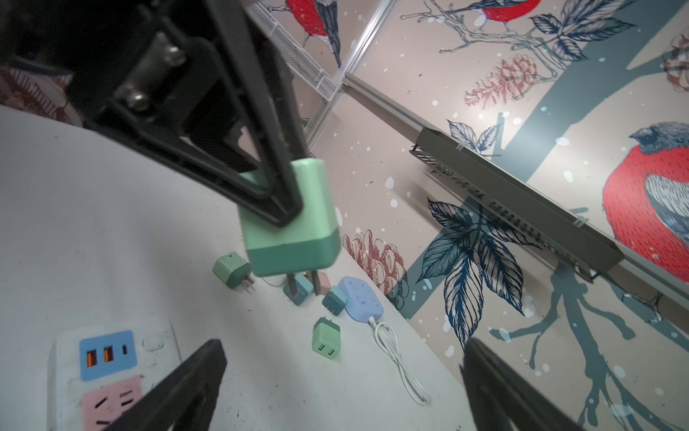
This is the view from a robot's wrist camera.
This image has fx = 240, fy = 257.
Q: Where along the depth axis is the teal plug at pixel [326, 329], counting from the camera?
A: approx. 39.2 cm
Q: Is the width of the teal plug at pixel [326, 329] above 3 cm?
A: yes
